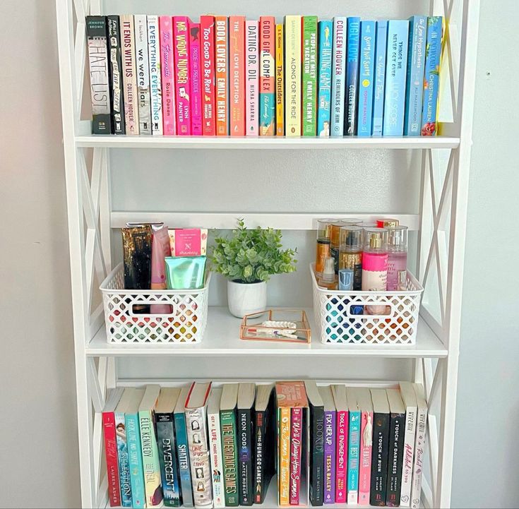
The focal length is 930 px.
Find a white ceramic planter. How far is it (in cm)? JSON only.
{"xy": [246, 298], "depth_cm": 176.0}
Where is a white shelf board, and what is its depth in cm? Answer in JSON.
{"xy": [265, 142], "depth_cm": 158.0}
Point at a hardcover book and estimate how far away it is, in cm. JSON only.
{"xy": [229, 442], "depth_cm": 174.5}
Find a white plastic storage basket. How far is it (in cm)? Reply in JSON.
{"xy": [366, 324], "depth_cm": 165.0}
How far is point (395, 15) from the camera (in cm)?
177.9
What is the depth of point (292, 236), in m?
1.862
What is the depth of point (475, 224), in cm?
186.2
